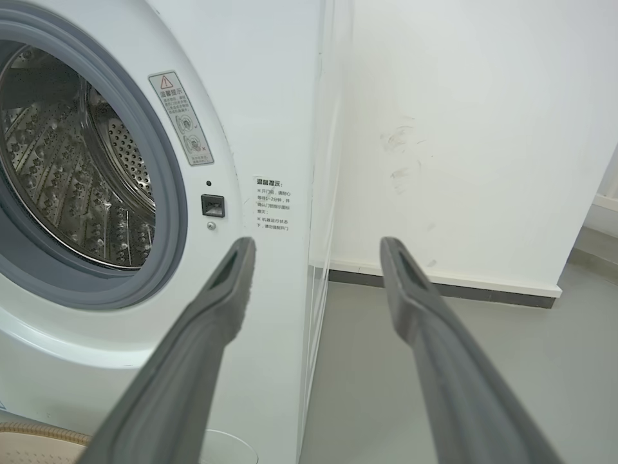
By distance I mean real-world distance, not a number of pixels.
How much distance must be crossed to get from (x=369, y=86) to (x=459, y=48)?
0.692 feet

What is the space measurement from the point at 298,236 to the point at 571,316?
104.0cm

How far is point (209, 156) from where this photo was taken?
0.945 feet

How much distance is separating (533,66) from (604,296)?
0.809m

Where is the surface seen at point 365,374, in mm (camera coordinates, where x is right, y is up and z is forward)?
(127, -321, 717)

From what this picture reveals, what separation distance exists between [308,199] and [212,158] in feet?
0.320

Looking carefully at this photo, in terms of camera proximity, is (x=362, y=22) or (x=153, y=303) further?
(x=362, y=22)

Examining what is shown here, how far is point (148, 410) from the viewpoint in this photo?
2.31 inches

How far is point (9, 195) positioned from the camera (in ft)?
1.463

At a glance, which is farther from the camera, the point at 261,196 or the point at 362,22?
the point at 362,22

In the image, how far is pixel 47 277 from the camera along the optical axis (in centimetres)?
41.5

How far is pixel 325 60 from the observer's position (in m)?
0.242

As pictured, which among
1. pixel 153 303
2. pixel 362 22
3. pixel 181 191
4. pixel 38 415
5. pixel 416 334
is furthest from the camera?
pixel 362 22

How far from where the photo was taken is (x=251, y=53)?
22.8 cm

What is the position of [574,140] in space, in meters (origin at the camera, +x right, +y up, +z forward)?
(0.645, 0.222, 0.743)

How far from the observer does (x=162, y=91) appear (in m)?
0.270

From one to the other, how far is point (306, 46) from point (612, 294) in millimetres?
1325

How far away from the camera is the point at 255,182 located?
0.888 ft

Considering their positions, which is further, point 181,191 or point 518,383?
point 518,383

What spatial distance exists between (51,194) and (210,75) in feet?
1.841

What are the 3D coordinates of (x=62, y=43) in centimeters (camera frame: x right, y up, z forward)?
(-21.1, 16.1, 26.2)

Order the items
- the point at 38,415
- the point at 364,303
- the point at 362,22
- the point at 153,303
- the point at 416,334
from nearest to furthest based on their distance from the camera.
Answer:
the point at 416,334, the point at 153,303, the point at 38,415, the point at 362,22, the point at 364,303

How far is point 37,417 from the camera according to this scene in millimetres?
536
